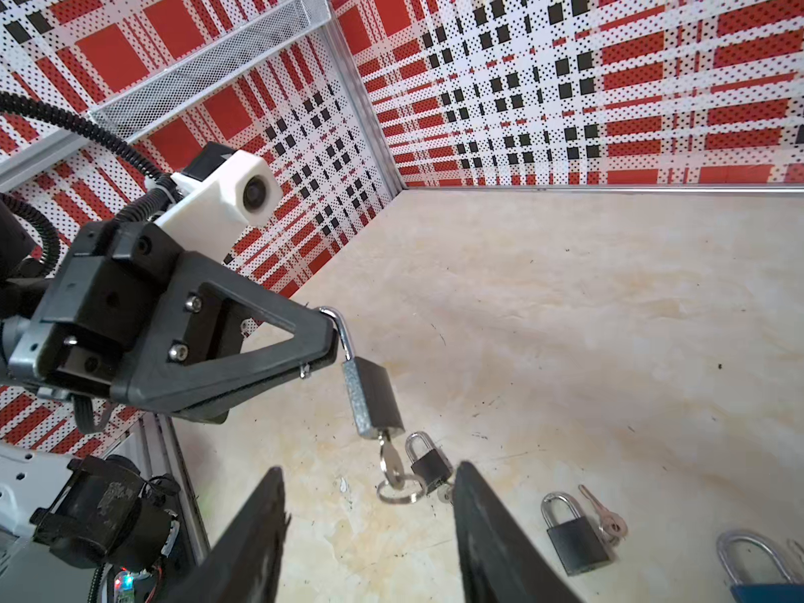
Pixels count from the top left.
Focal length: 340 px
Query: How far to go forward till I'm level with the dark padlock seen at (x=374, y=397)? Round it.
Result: 4 cm
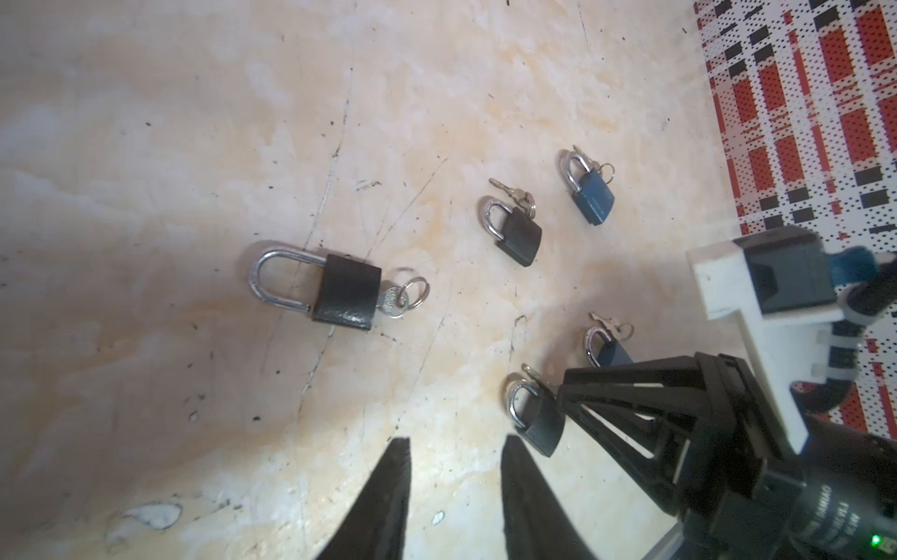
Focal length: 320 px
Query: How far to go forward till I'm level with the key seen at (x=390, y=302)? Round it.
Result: 9 cm
